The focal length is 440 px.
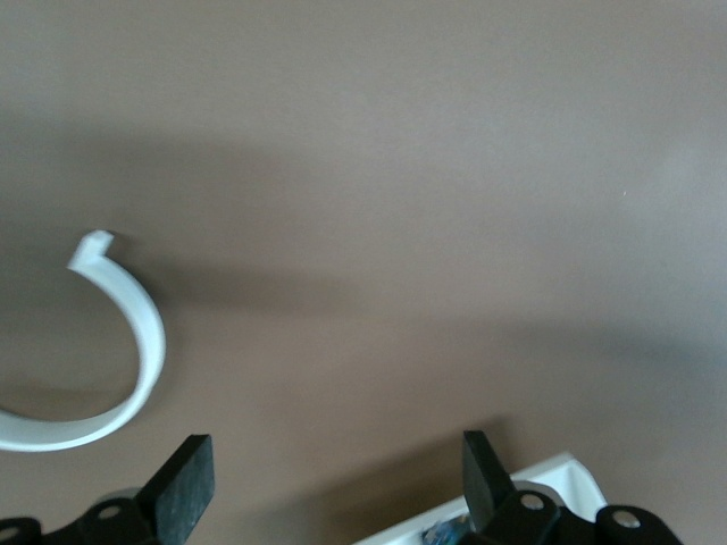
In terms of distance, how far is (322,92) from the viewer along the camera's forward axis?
0.309 metres

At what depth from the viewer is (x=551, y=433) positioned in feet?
1.449

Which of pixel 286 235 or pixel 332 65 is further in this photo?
pixel 286 235

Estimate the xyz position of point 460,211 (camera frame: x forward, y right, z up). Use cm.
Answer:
(35.4, 7.5, 5.3)

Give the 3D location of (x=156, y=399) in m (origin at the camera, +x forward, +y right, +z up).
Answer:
(0.358, -0.172, -0.100)

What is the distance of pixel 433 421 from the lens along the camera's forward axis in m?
0.413

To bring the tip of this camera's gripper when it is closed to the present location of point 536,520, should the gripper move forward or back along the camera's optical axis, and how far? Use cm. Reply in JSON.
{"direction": "back", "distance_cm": 6.6}

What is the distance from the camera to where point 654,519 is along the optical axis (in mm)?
96

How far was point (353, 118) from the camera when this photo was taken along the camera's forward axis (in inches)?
12.54

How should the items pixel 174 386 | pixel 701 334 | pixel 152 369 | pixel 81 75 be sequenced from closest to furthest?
1. pixel 81 75
2. pixel 152 369
3. pixel 174 386
4. pixel 701 334

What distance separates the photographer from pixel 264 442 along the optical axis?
15.27 inches

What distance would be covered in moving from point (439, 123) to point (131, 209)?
23.2cm

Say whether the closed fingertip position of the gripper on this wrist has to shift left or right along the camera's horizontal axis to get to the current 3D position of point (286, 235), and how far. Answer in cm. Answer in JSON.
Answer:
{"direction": "left", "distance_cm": 5.1}

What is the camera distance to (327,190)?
33.1cm

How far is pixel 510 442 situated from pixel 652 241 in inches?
9.13

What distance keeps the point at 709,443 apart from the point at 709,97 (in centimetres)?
37.0

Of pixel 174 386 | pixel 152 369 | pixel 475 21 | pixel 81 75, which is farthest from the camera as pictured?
pixel 174 386

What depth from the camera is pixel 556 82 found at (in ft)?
1.100

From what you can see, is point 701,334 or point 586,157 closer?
point 586,157

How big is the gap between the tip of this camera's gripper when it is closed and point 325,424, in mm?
241

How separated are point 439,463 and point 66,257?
0.366 m

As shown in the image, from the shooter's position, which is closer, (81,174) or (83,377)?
(81,174)

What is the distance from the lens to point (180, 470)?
12.5cm

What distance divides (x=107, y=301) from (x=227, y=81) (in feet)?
0.603

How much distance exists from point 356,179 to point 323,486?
285 mm

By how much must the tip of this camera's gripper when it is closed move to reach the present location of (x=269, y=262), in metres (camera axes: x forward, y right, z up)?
(0.175, -0.065, 0.073)

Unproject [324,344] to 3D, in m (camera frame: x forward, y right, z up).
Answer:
(0.369, -0.036, -0.056)
